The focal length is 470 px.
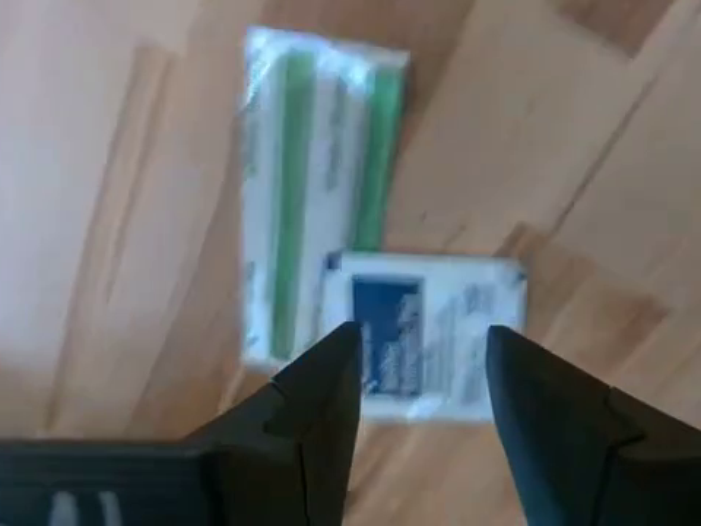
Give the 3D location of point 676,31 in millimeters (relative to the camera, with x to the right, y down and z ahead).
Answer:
(64, -45, 87)

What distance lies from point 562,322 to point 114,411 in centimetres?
14.6

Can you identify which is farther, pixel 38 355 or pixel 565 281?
pixel 38 355

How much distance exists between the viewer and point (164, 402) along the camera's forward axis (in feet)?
0.519

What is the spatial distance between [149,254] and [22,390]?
0.082 meters

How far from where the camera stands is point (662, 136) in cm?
9.4

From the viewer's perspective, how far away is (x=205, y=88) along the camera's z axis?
116mm

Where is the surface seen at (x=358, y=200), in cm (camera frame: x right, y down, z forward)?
(0.2, -1.5, 11.6)

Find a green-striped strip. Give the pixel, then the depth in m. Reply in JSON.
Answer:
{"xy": [310, 174], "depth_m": 0.117}

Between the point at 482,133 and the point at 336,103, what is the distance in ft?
0.111

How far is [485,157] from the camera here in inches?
4.13

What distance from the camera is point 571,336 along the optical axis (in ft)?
0.378

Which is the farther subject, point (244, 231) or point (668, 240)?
point (244, 231)

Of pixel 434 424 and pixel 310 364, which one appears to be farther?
pixel 434 424

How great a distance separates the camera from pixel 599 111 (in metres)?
0.096

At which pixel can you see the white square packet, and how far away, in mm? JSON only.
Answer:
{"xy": [428, 329], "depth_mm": 124}

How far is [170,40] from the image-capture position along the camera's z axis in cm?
11.3

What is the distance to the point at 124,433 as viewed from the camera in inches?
6.64

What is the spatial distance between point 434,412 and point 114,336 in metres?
0.101
